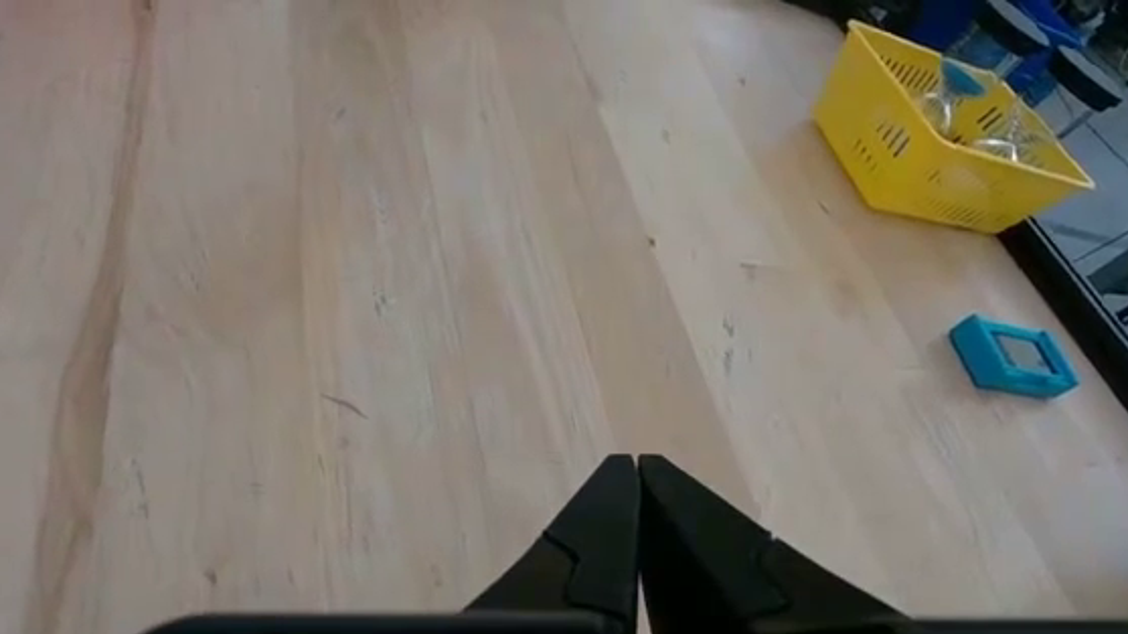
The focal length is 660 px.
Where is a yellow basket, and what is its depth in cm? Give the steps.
Pixel: (924, 179)
Edge pixels: (821, 97), (1070, 193)
Size in the image = sqrt((1070 - 821)^2 + (193 - 97)^2) = 267 px
Physical size ≈ 16.1 cm
Distance = focal length * physical size / size in the image = 660 * 16.1 / 267 = 39.8 cm
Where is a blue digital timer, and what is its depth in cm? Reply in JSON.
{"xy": [1015, 361], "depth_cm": 33.6}
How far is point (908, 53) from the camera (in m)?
0.408
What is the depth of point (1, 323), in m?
0.160
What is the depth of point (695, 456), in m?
0.228
